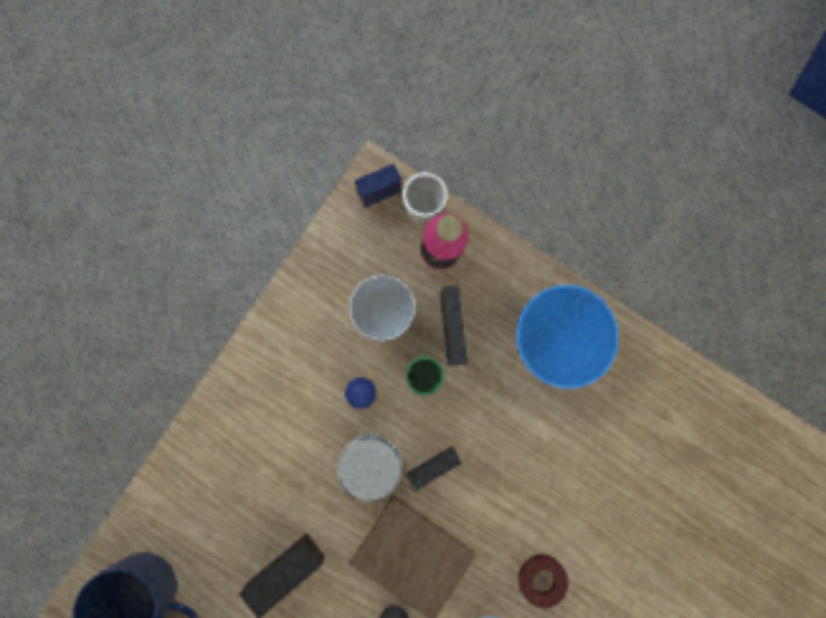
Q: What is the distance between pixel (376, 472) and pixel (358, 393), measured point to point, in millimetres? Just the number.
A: 105
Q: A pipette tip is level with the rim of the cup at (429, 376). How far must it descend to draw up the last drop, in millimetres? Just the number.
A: 59
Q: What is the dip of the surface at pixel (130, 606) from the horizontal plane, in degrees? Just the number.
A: 1
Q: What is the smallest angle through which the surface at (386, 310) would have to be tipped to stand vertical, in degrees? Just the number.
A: 89
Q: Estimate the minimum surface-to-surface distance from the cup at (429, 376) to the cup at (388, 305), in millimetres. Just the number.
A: 37
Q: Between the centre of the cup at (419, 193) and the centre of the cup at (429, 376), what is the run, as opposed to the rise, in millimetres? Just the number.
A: 238
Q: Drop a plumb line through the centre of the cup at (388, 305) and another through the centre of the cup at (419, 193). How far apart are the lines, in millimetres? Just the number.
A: 160
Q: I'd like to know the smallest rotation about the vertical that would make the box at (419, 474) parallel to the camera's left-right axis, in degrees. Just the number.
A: 30
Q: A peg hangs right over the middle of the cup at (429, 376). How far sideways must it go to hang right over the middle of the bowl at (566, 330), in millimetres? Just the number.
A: 197
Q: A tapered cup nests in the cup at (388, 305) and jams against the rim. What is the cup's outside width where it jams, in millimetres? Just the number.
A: 82
